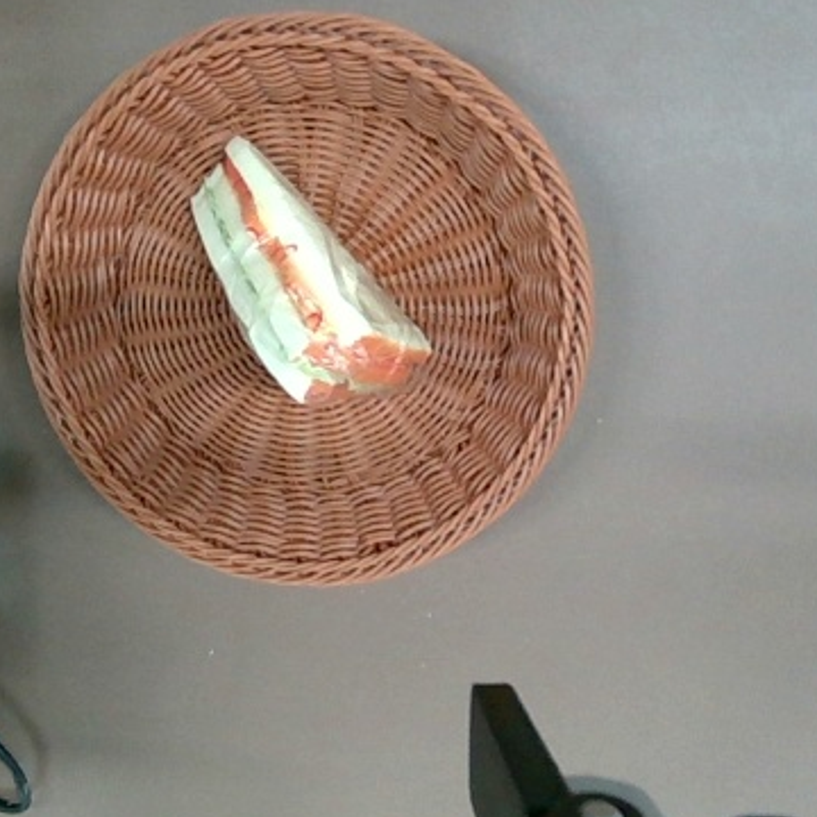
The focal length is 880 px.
(1) I'd like to know the width of the basket.
[1] 59.2 cm
[2] 29.2 cm
Solution: [2] 29.2 cm
